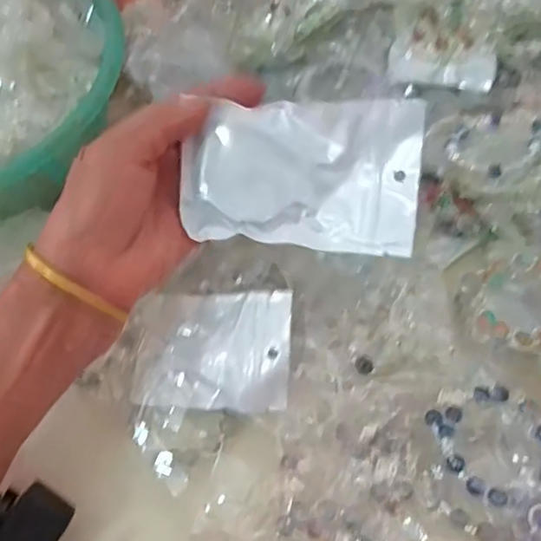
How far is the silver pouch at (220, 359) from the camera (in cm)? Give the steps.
Opposite edges: (135, 351), (290, 351)
Real span ≈ 8.8 cm
Apparent span = 290 - 135 = 155 px
Focal length ≈ 570 px
Distance from the camera = focal length * real span / apparent span = 570 * 8.8 / 155 = 32.4 cm
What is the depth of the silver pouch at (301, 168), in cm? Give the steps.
Opposite edges: (180, 160), (420, 177)
Real span ≈ 12.3 cm
Apparent span = sqrt((420 - 180)^2 + (177 - 160)^2) = 241 px
Distance from the camera = focal length * real span / apparent span = 570 * 12.3 / 241 = 29.1 cm
